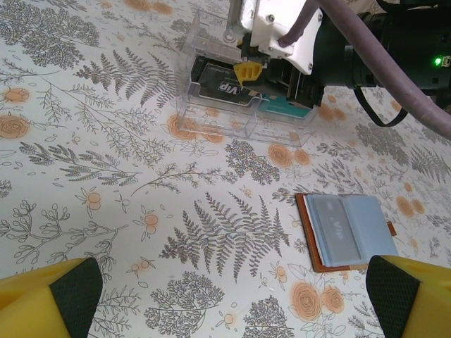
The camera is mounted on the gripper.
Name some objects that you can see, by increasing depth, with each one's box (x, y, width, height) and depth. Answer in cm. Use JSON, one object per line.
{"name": "brown leather card holder", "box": [295, 194, 102, 79], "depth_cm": 32.8}
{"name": "clear plastic box", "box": [177, 10, 139, 136], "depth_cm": 35.8}
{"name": "grey card", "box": [314, 195, 48, 71], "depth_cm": 36.2}

